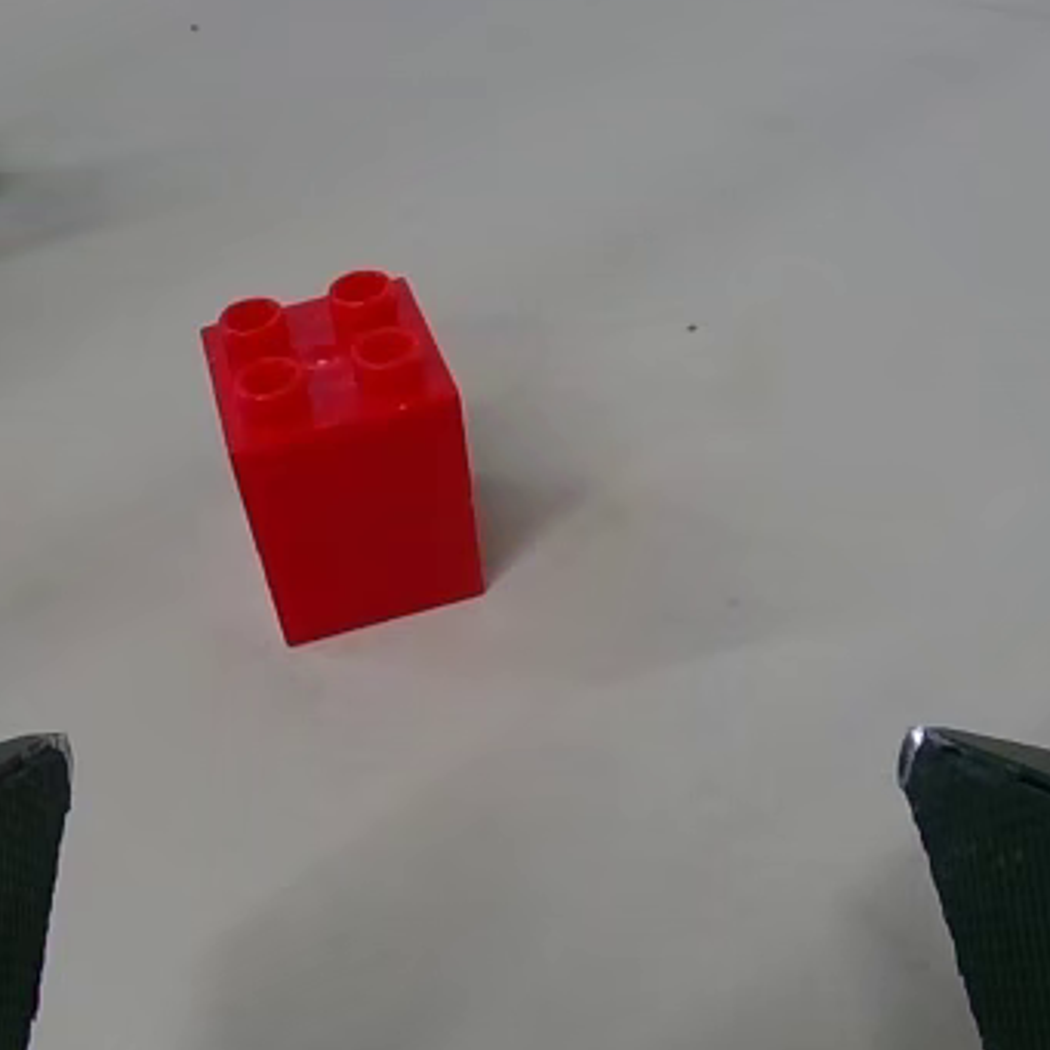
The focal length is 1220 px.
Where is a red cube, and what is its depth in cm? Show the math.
Location: (349, 457)
Edges: (310, 301), (396, 616)
Size in pixels = sqrt((396 - 310)**2 + (616 - 301)**2) = 327 px
Real size ~ 4.6 cm
Depth = focal length * real size / size in pixels = 1220 * 4.6 / 327 = 17.2 cm
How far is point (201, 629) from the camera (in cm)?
17.6
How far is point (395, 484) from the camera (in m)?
0.16
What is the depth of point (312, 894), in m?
0.14
